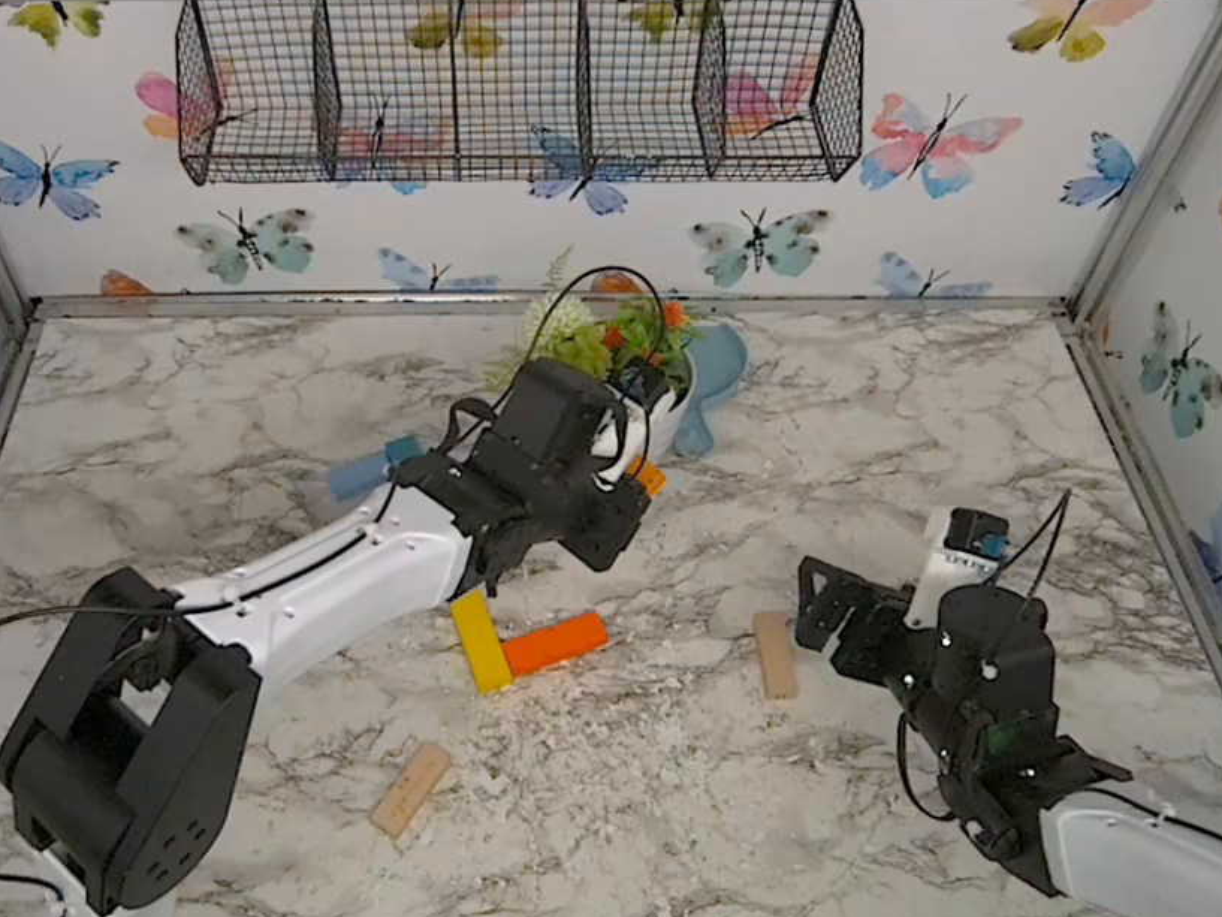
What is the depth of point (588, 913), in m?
0.843
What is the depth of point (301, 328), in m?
1.224
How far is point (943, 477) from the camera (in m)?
1.096
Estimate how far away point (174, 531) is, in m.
1.056
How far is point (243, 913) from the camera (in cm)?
84.2
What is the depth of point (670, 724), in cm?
93.6
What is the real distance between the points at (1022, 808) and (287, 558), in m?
0.438
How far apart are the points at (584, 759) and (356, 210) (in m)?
0.613
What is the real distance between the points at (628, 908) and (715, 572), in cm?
31.1
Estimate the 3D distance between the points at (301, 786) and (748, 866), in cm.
35.4
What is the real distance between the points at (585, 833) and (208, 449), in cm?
52.0
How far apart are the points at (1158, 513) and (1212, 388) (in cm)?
13.4
